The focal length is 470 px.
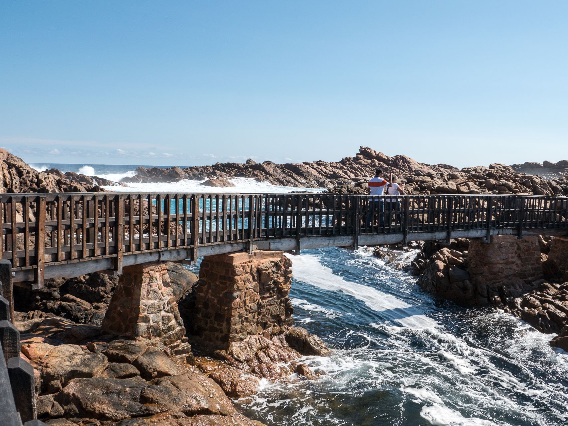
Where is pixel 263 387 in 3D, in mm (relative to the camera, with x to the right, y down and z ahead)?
(-439, 3785, 10280)

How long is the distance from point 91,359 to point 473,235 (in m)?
14.0

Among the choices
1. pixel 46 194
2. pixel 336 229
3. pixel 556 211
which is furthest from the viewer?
pixel 556 211

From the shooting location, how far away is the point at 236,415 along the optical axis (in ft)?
27.3

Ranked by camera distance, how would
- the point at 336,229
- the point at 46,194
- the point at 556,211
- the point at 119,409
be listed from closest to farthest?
the point at 119,409 < the point at 46,194 < the point at 336,229 < the point at 556,211

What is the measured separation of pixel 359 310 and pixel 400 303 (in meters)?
2.04

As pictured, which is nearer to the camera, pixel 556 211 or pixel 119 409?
pixel 119 409

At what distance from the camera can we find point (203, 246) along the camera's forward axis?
440 inches

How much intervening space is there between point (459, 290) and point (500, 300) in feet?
4.85

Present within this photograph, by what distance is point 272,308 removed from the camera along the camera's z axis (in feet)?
41.5

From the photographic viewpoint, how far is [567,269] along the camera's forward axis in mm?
18232

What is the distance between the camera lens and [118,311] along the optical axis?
1014 centimetres

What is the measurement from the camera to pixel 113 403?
275 inches

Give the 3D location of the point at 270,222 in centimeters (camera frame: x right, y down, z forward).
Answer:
(-47, 34, 1693)

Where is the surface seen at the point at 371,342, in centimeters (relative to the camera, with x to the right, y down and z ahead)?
(256, 378, 1374)

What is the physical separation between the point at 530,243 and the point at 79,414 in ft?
57.2

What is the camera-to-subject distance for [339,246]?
1400cm

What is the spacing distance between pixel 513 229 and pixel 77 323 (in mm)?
15571

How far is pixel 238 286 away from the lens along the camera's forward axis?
1157cm

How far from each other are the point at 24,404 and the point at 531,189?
38470 millimetres

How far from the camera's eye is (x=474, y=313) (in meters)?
16.9

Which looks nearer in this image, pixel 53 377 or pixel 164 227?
pixel 53 377

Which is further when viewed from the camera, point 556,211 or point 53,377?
point 556,211
